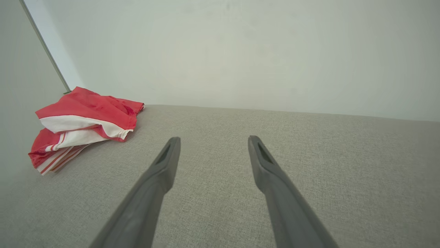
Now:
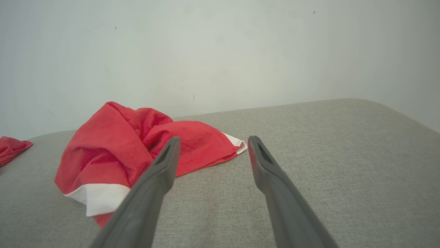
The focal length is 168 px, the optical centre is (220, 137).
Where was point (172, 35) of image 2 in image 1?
[291, 15]
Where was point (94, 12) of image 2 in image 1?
out of view
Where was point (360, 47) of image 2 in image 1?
out of view
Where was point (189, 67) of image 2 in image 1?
[301, 55]
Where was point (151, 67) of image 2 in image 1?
[257, 51]
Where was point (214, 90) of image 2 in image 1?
[323, 85]
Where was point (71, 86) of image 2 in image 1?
[174, 63]
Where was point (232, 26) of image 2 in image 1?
[375, 8]
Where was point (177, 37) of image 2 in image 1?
[296, 18]
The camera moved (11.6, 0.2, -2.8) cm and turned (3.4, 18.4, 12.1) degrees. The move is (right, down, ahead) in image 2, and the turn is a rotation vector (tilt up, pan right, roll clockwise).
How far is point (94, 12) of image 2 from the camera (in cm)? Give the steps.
Match in image 1: out of view, so can't triangulate
Depth ≈ 47.3 cm
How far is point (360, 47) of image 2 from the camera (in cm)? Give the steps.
Match in image 1: out of view, so can't triangulate
Depth ≈ 48.5 cm
